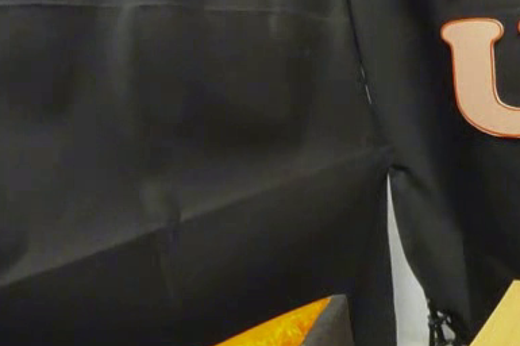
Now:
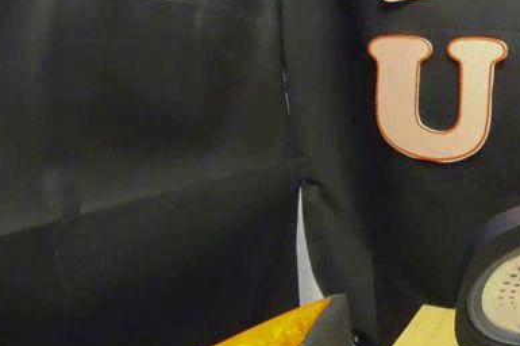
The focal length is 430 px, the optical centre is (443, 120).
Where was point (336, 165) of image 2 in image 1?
[422, 150]
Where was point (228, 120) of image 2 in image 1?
[314, 116]
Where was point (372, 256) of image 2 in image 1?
[464, 235]
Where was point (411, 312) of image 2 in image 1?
[502, 289]
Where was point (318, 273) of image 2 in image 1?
[410, 258]
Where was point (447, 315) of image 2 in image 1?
out of view
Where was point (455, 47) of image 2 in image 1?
out of view
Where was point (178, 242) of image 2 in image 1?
[277, 236]
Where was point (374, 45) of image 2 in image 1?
[446, 30]
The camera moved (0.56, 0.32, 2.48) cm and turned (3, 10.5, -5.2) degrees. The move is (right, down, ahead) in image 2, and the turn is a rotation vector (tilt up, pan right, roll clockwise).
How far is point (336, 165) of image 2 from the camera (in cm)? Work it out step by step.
In image 1: (422, 150)
Lens distortion: too large to triangulate
Depth by eye: about 106.7 cm
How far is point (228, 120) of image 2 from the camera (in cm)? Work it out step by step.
In image 1: (314, 116)
Lens distortion: too large to triangulate
Depth by eye: about 82.3 cm
